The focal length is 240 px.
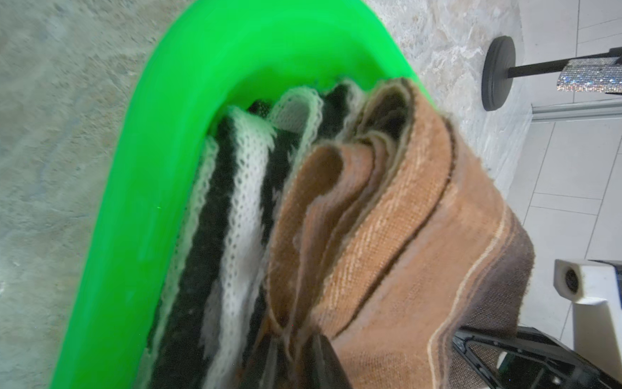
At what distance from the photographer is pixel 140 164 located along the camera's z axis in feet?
0.19

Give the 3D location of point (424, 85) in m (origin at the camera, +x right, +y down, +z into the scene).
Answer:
(0.138, -0.125, 0.303)

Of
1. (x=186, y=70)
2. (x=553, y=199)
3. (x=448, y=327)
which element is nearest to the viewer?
(x=186, y=70)

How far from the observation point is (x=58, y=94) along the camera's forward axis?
0.334ft

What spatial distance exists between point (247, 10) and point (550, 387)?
317 millimetres

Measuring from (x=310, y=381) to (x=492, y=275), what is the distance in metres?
0.14

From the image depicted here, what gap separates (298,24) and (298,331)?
95 millimetres

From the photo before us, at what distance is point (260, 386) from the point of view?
6.1cm

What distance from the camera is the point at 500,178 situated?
2.007ft

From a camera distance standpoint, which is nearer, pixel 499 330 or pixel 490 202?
pixel 490 202

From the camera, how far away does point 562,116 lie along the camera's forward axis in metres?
0.70

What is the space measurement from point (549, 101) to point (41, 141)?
98.7 cm

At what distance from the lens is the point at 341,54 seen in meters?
0.10

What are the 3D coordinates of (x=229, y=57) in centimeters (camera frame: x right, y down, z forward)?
(-2.4, -3.8, 7.0)

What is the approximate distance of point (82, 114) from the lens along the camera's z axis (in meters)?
0.11

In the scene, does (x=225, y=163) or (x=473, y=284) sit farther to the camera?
(x=473, y=284)

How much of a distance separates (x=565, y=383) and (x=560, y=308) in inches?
24.28

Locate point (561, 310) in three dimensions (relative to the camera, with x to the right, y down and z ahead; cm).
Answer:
(63.0, 27.4, 61.8)

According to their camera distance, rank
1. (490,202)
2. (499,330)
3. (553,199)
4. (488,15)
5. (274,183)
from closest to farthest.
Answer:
(274,183)
(490,202)
(499,330)
(488,15)
(553,199)

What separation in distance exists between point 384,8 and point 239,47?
22.1 centimetres

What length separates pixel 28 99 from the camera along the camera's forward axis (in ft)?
0.32

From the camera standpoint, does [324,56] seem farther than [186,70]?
Yes

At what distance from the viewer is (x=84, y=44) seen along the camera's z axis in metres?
0.11
